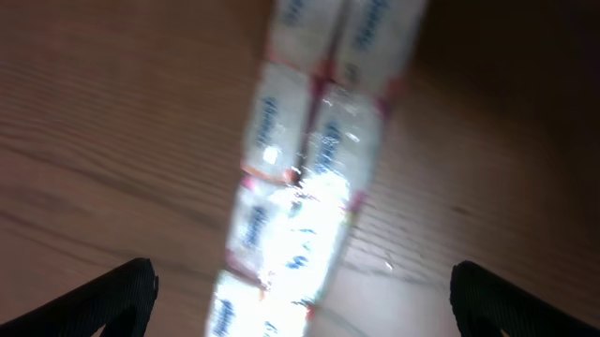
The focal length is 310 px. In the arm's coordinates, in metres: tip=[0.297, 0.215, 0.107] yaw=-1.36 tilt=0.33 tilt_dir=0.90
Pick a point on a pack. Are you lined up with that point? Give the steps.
Pack: at (309, 178)
Spot straight below the gripper: (324, 216)
Gap right in the picture ≈ -0.007 m
Gap up in the picture ≈ 0.019 m
Picture right, in the arm's axes = (cos(yaw), sin(yaw)) = (cos(-1.36), sin(-1.36)) = (0.209, -0.978)
Picture up, in the arm's axes = (-sin(yaw), cos(yaw)) = (0.978, 0.209)
Move = gap right * picture right + gap up * picture up = -0.007 * (0.209, -0.978) + 0.019 * (0.978, 0.209) = (0.017, 0.011) m
Goal = tip + move = (0.297, 0.215) + (0.017, 0.011) = (0.314, 0.226) m
Distance to move = sqrt(0.017^2 + 0.011^2) = 0.02025 m
Lined up (within 0.02 m)? 0.02025 >= 0.02, so no
